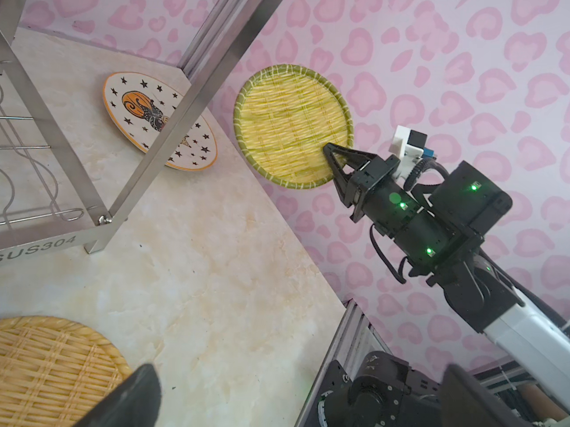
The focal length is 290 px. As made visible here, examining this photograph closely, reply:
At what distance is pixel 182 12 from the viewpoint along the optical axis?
2.235 ft

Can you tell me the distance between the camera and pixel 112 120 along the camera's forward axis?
1.661 ft

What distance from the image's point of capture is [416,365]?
736 mm

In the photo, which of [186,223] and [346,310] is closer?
[186,223]

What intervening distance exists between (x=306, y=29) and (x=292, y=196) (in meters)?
0.38

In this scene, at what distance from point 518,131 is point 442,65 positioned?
191 millimetres

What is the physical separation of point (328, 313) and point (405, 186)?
0.36m

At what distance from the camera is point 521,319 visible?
29.8cm

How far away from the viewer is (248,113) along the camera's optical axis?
1.356ft

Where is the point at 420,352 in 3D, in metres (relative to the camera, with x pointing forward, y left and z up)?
(0.725, -0.341, -0.328)

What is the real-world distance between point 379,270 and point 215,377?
47.5 centimetres

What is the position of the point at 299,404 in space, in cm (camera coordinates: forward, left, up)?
(45.7, -2.4, -27.9)

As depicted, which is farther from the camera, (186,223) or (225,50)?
(186,223)

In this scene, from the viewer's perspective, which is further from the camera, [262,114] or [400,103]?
[400,103]

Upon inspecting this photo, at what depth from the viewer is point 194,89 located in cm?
25.1

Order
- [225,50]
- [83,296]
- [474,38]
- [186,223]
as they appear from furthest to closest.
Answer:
[474,38] > [186,223] > [83,296] > [225,50]

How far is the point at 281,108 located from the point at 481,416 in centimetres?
41.0

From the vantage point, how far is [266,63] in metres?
0.74

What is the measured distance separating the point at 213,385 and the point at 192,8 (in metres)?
0.73

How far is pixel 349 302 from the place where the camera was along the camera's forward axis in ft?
2.49

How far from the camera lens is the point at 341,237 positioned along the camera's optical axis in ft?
2.46

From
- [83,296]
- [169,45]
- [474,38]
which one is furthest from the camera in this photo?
[169,45]

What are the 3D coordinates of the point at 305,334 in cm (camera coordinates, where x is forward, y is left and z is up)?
(55.4, -4.0, -21.4)
